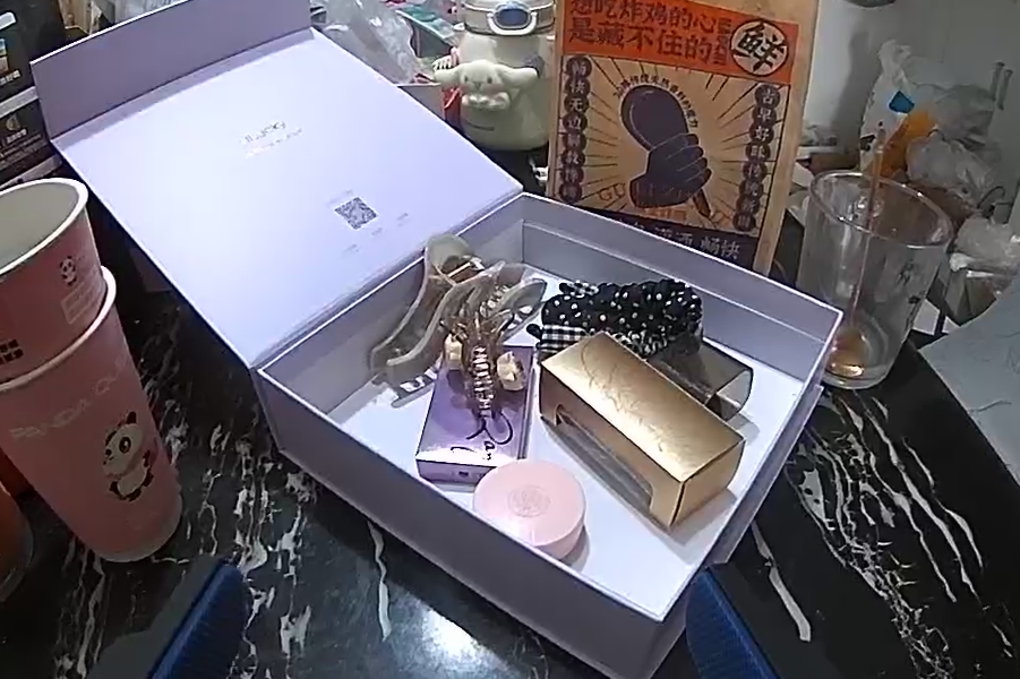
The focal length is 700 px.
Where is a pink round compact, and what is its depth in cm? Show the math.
Position in the image: (530, 504)
Edges: (486, 475), (585, 528)
Size in pixels = sqrt((585 - 486)**2 + (528 - 475)**2) = 112 px
Actual size ~ 5.1 cm
Depth = focal length * actual size / size in pixels = 700 * 5.1 / 112 = 31.9 cm
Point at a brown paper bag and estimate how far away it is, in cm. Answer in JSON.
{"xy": [679, 89], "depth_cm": 36.9}
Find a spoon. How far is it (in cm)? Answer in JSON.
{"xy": [853, 344], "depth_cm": 34.9}
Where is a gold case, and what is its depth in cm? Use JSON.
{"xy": [636, 424], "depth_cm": 31.1}
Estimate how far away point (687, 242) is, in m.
0.42
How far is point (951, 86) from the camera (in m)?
1.61
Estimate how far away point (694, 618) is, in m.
0.11
